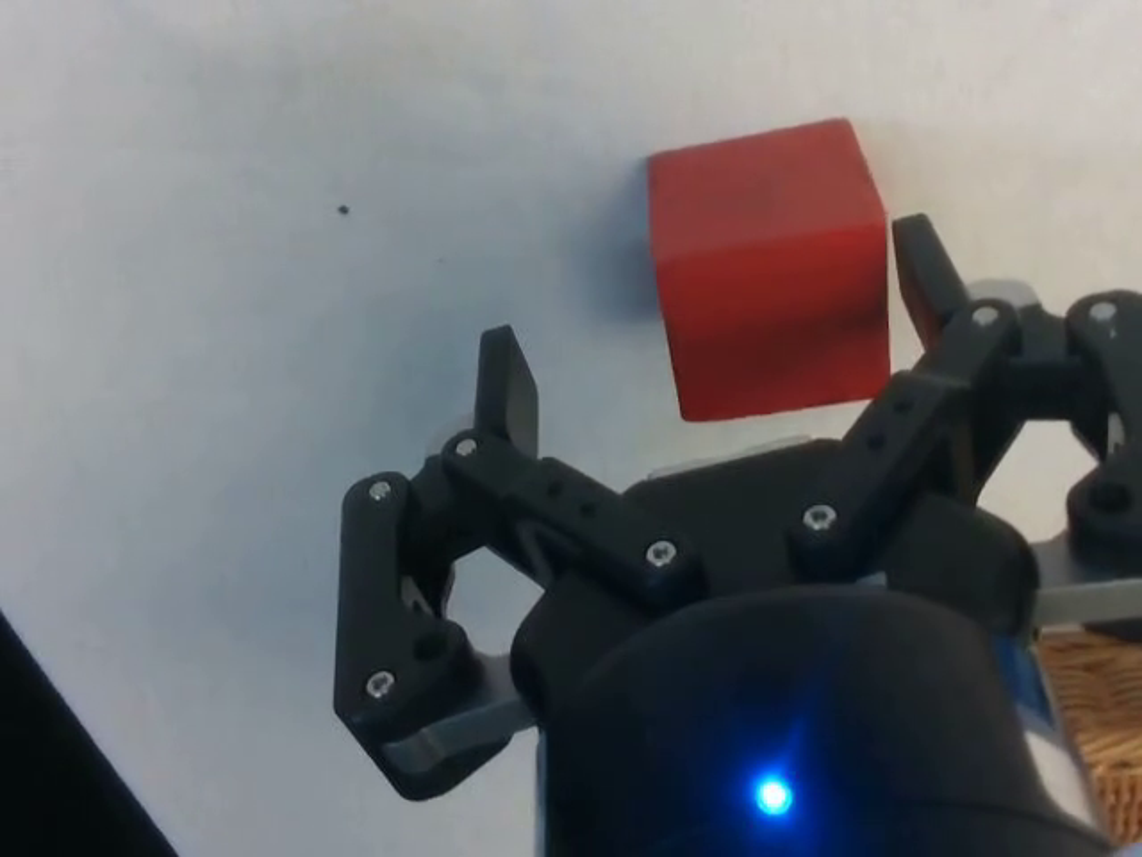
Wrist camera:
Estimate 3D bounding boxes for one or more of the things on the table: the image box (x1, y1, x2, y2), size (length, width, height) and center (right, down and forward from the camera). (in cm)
1. red cube: [650, 120, 890, 421], [4.8, 4.5, 5.3], [4.6, -3.9, 25.8] cm

